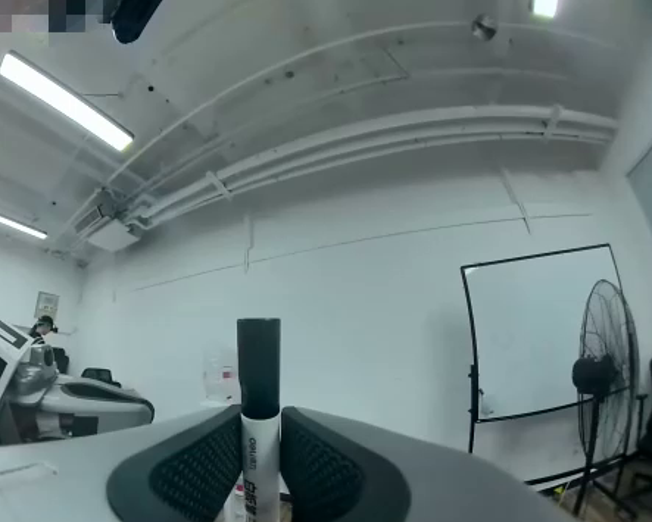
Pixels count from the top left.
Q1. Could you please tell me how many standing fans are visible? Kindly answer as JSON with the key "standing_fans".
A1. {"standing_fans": 1}

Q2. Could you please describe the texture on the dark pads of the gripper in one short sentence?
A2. The dark pads have a fine, mesh-like grid texture.

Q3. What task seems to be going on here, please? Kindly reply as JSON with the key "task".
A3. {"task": "holding a marker upright in the gripper"}

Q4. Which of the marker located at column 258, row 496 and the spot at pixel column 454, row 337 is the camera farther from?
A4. The spot at pixel column 454, row 337

